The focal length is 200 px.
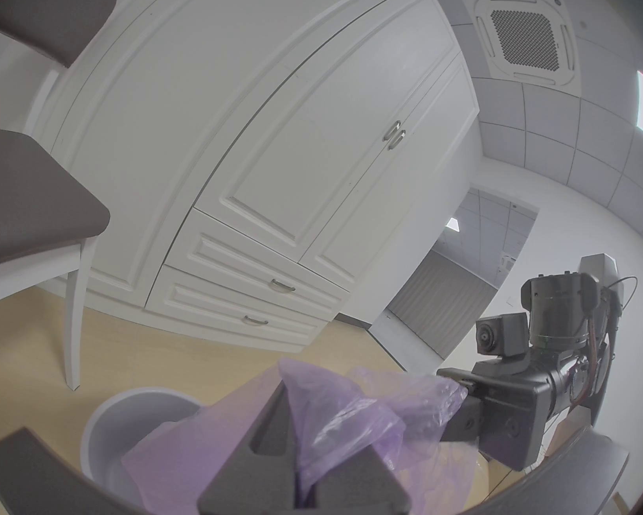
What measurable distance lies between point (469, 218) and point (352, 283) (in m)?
4.26

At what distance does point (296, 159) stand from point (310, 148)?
0.06 m

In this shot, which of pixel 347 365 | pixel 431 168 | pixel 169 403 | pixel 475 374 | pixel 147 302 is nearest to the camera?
pixel 475 374

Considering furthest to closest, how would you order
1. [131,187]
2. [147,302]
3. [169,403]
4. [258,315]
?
[258,315], [147,302], [131,187], [169,403]

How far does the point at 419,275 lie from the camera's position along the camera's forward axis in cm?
655.7

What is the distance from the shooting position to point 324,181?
0.64m

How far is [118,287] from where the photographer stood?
41.1cm

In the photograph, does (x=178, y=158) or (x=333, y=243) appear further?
(x=333, y=243)

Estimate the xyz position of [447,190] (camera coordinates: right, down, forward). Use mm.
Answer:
(1468, -787, 2128)

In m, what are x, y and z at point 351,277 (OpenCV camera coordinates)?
(0.140, 0.094, 0.945)

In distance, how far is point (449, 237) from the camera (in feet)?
16.85

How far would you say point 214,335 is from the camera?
68.7cm

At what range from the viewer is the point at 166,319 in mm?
547

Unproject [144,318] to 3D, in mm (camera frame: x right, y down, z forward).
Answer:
(-575, 194, 502)

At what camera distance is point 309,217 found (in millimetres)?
672

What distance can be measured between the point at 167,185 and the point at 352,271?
0.77 metres

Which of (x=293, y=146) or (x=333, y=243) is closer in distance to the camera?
(x=293, y=146)

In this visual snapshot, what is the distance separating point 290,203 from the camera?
24.05 inches

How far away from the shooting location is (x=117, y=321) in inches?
17.13

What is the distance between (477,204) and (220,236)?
170.30 inches

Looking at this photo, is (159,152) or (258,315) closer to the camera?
(159,152)

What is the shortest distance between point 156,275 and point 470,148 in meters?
3.10

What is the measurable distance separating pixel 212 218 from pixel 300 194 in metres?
0.27
